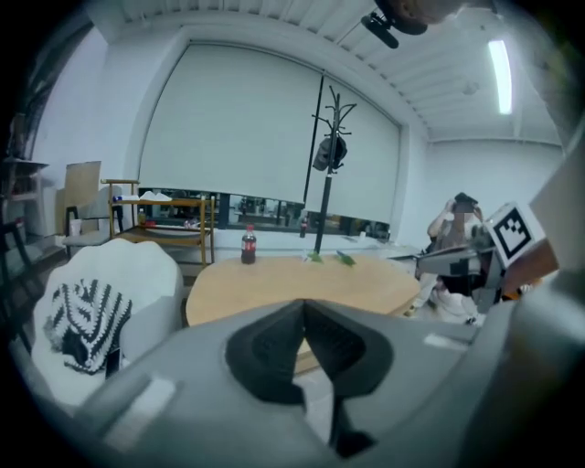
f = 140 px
### Distance of the spot at (x=279, y=145) from the lens? (Unit: m) Leave out the unit.
1.29

### Which one's further back, the spot at (x=291, y=145) or the spot at (x=402, y=128)?
spot at (x=402, y=128)

### the spot at (x=410, y=136) or the spot at (x=235, y=142) nearer to camera
spot at (x=235, y=142)

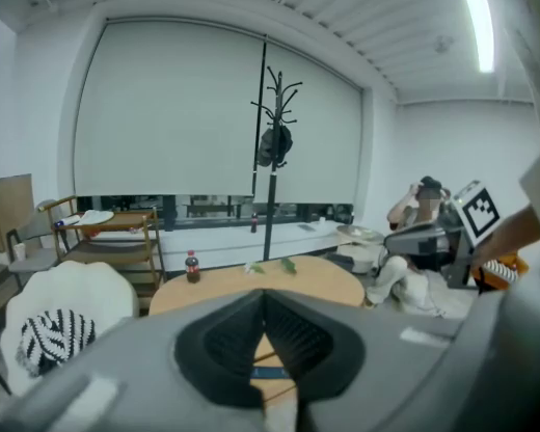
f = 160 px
### Distance of the spot at (x=293, y=262) from the lens? (Unit: m) Leave out the unit.
0.95

### Which one's further back, the spot at (x=196, y=153) or the spot at (x=292, y=195)?
spot at (x=292, y=195)

### the spot at (x=216, y=132) or the spot at (x=363, y=79) nearer to camera
spot at (x=216, y=132)

